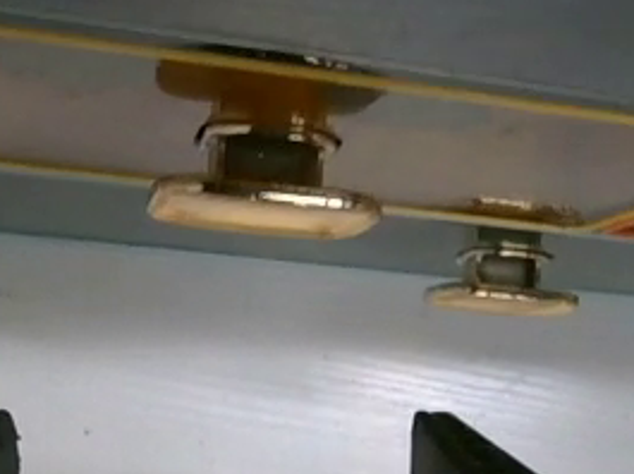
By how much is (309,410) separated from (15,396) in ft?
0.282

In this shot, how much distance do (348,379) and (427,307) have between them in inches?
1.34

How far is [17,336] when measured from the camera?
0.259 meters

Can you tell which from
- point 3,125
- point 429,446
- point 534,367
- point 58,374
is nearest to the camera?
point 429,446

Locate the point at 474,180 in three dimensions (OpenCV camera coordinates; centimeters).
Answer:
(3.0, -1.0, 18.3)

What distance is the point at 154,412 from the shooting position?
0.265 m

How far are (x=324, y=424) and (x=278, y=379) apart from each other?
0.064 ft

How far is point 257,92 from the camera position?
140 millimetres

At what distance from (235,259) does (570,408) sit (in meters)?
0.118

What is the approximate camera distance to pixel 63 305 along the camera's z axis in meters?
0.264

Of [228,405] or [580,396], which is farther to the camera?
[580,396]

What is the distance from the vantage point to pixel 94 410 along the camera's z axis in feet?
0.856

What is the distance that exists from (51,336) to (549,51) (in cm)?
18.1

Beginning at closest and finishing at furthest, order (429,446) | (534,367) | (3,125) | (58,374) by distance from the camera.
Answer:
1. (429,446)
2. (3,125)
3. (58,374)
4. (534,367)

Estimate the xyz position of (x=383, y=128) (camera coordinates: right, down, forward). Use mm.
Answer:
(10, -17, 153)

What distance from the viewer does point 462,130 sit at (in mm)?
154

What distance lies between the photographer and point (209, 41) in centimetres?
12.3

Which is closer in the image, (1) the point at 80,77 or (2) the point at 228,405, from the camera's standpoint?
(1) the point at 80,77

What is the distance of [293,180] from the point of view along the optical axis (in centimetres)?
15.3

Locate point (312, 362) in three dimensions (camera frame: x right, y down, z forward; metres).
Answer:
(-0.002, 0.038, 0.281)

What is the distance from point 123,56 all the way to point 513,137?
0.064 metres

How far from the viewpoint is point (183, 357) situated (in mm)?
271

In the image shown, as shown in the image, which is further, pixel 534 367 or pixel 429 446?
pixel 534 367
